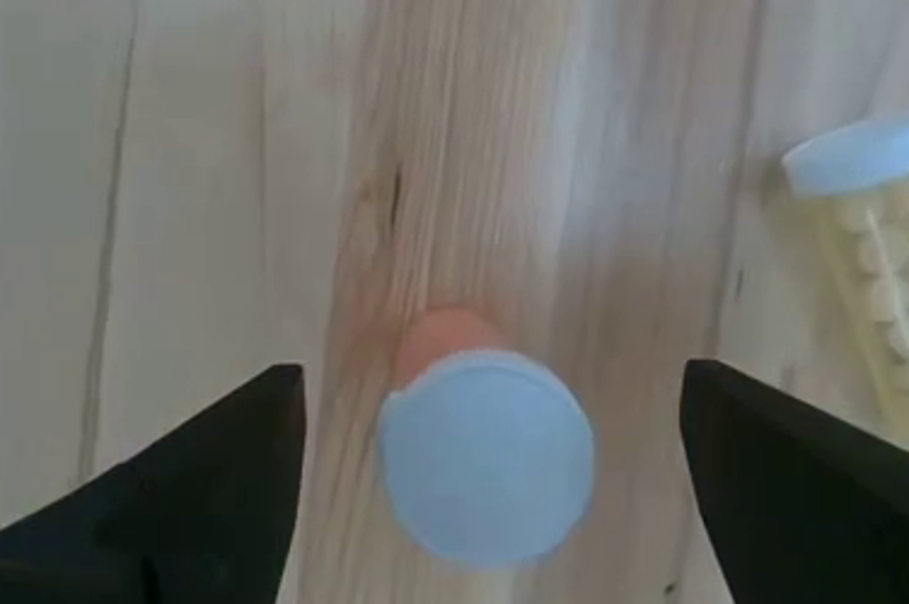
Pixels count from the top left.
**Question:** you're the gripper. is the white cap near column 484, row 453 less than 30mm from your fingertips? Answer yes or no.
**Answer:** yes

